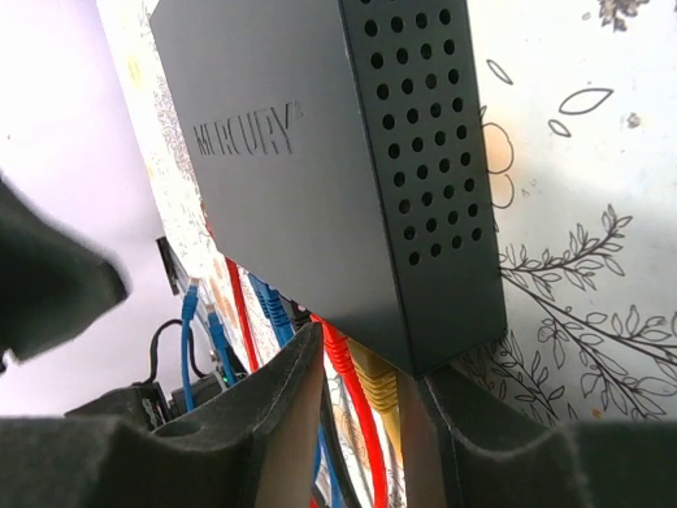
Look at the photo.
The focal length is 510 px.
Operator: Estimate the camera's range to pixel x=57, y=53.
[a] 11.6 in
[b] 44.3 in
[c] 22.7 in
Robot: c
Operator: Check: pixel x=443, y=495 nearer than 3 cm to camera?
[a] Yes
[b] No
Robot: b
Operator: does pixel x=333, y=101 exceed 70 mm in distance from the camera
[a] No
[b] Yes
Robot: b
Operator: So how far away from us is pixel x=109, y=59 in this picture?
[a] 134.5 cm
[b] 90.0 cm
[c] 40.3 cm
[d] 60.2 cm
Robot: d
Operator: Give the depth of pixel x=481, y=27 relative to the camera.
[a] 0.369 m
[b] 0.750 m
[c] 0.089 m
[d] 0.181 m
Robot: c
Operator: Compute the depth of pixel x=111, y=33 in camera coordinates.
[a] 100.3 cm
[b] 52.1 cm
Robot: b
